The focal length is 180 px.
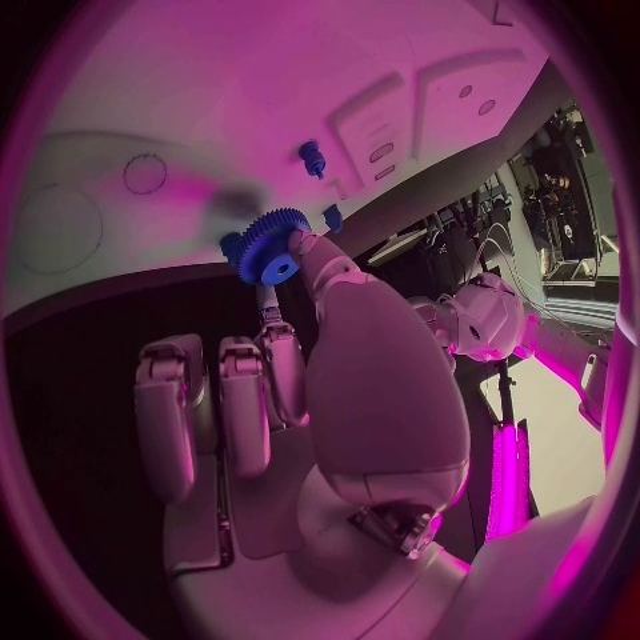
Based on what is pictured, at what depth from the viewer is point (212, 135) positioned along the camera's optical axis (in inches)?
2.48

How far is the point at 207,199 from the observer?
0.100m

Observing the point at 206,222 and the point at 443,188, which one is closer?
the point at 206,222

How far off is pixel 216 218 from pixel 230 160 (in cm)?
4.8

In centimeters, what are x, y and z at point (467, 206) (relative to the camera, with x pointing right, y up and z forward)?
(65.1, 38.8, 54.8)

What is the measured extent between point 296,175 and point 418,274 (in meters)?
2.634

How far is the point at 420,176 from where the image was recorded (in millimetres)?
207

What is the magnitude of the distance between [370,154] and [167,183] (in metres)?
0.146

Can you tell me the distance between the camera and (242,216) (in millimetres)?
139

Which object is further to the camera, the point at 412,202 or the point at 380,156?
the point at 412,202

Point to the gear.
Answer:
(271, 247)

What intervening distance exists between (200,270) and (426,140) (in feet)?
0.882

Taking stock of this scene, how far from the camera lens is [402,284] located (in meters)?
2.472

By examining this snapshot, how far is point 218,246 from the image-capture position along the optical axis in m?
0.157

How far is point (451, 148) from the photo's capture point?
0.143 meters

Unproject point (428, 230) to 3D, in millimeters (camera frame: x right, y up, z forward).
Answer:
(940, 592, 1248)

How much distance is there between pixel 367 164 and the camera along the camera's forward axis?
0.134 meters

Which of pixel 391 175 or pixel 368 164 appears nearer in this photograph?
pixel 368 164
